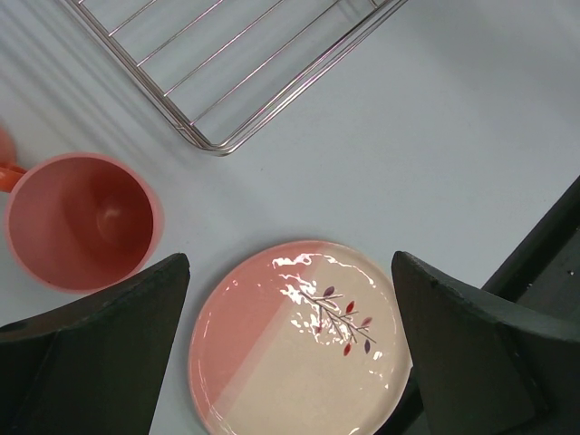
To move the orange cup @ <83, 221> farther from the frame's centre, would a right or left pan of the camera help?
(1) left (2) right
2
To remove the orange cup @ <83, 221> from the shot by discarding one half, left or right, which half goes?
(1) right (2) left
2
